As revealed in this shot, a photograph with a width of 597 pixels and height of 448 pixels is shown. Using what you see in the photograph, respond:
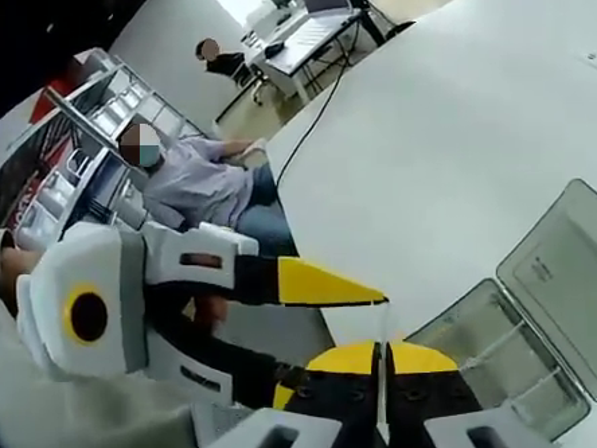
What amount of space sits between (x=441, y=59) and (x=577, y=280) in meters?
0.497

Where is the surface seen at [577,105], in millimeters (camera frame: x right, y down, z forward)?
(367, -166, 217)

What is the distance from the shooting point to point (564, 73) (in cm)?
24.3

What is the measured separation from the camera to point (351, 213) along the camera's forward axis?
0.423m

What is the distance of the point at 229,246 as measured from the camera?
0.131m

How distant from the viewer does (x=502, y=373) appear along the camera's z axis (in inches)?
7.44

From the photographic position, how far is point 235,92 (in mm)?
4136

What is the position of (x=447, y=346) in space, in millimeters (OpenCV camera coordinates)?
(145, 129, 242)

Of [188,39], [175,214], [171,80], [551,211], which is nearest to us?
[551,211]

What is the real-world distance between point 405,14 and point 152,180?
2865 mm

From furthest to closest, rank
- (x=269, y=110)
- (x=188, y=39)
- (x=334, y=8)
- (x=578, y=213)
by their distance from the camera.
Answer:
(x=188, y=39), (x=269, y=110), (x=334, y=8), (x=578, y=213)

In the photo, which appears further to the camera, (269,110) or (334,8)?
(269,110)

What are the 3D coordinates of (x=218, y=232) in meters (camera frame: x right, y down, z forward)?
(-0.040, 0.004, 0.137)

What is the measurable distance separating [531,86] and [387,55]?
1.291 ft

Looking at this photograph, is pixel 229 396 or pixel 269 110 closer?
pixel 229 396

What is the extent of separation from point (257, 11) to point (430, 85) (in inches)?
96.65

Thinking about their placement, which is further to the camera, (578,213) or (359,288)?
(578,213)

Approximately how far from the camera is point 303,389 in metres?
0.071

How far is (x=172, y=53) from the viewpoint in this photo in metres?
3.479

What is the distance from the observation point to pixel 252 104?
3.705 meters

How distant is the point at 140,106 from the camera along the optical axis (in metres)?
2.495

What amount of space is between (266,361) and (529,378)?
0.235 m

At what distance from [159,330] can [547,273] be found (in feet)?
0.948
